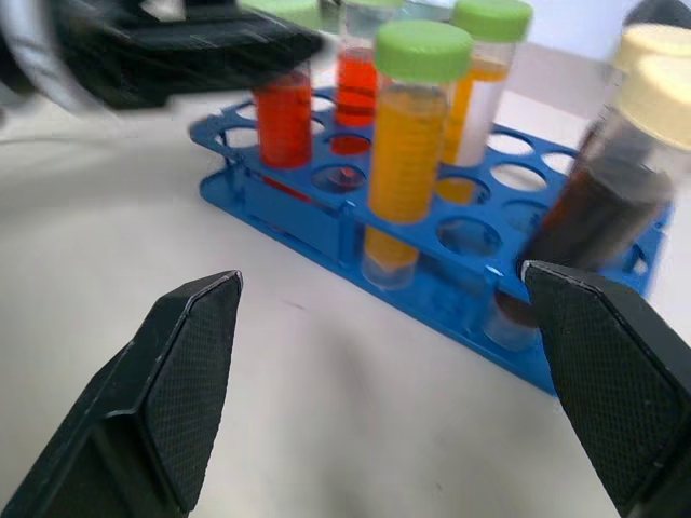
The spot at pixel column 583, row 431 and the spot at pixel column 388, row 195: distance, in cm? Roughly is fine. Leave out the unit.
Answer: 13
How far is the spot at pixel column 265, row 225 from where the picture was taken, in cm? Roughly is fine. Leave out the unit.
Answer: 25
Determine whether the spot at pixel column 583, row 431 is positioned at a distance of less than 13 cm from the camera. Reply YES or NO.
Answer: YES
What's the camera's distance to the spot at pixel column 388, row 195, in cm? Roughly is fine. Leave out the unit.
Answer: 19
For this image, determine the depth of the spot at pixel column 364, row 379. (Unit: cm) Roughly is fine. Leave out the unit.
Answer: 18
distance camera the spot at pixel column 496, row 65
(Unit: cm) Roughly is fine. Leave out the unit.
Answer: 20
